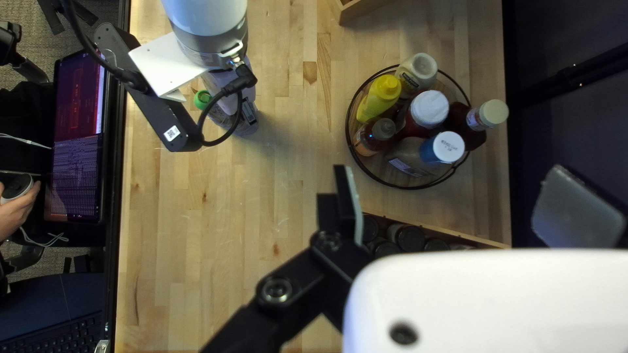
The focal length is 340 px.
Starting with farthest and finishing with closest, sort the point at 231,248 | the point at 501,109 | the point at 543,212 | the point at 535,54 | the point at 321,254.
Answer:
the point at 535,54 > the point at 231,248 > the point at 501,109 > the point at 543,212 > the point at 321,254

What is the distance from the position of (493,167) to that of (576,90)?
261 millimetres

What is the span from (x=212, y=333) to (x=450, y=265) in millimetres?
671

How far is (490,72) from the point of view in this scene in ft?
2.295

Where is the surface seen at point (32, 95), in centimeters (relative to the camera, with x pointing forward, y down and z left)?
(87.3, -19.1, 69.8)

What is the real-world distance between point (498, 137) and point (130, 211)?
747mm

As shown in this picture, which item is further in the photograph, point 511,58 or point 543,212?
point 511,58

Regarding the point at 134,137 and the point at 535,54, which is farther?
the point at 535,54

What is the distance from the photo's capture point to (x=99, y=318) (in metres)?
0.832

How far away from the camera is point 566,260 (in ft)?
0.287

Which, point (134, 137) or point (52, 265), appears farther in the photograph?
point (52, 265)

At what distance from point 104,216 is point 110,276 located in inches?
4.63

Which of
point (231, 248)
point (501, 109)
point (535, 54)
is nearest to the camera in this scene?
point (501, 109)

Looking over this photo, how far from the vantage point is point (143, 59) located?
368 millimetres

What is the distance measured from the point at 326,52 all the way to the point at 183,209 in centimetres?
42.5

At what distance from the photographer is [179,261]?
66.6 cm

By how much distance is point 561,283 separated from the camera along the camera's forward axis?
8.0 cm

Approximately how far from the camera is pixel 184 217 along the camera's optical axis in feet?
2.205

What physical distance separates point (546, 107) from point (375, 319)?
93.2 centimetres

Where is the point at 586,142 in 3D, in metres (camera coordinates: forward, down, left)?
(0.700, -0.058, -0.569)

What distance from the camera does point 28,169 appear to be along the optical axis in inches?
34.12

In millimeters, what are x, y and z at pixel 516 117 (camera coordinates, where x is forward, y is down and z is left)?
(894, -139, -546)

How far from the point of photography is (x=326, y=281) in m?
0.112
